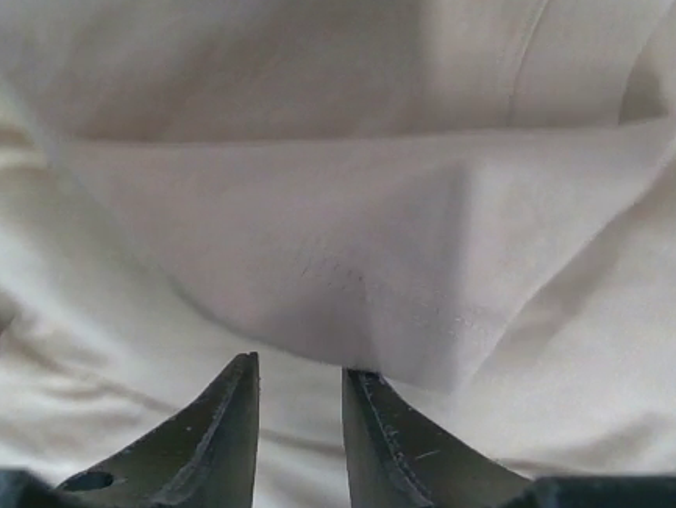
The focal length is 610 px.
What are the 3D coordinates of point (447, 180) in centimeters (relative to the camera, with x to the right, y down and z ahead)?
(2.6, -1.8, 14.6)

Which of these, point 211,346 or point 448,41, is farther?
point 211,346

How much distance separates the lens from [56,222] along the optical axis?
0.568 feet

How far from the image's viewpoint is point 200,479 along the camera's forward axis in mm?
70

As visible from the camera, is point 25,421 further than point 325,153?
Yes

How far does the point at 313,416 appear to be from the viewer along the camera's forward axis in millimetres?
182

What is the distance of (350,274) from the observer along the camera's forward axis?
0.492ft

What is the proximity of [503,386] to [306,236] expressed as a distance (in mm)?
70

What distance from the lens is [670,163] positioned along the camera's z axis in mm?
142

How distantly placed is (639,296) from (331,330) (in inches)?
3.08

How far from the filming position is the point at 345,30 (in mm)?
150

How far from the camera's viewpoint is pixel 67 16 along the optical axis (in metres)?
0.162

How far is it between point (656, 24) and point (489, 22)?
0.120ft

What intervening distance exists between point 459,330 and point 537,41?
70 millimetres

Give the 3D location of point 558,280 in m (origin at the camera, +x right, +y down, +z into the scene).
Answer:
(0.056, 0.007, 0.154)

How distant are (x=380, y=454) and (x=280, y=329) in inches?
2.99

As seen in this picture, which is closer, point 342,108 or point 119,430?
point 342,108

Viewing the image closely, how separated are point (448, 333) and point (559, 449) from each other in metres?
0.057

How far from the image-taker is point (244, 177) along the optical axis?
0.156 metres

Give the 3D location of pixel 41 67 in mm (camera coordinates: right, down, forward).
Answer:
(-85, -53, 167)

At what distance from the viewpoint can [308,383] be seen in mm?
178
